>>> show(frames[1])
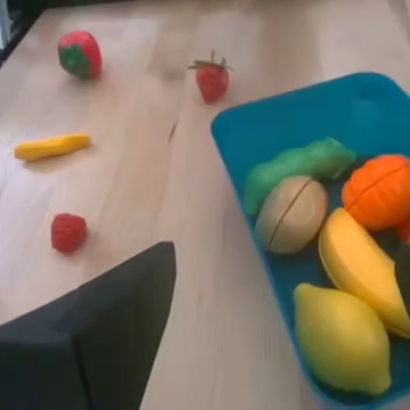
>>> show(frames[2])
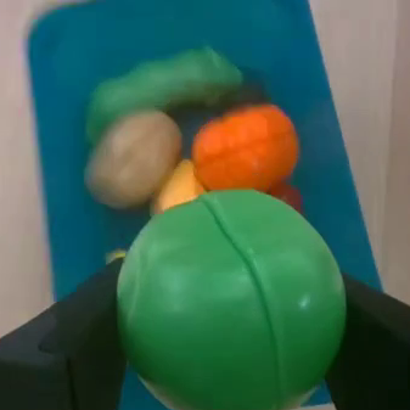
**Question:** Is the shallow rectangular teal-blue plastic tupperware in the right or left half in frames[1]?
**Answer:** Right

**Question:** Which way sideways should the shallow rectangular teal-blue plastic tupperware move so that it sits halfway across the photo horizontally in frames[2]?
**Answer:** Right

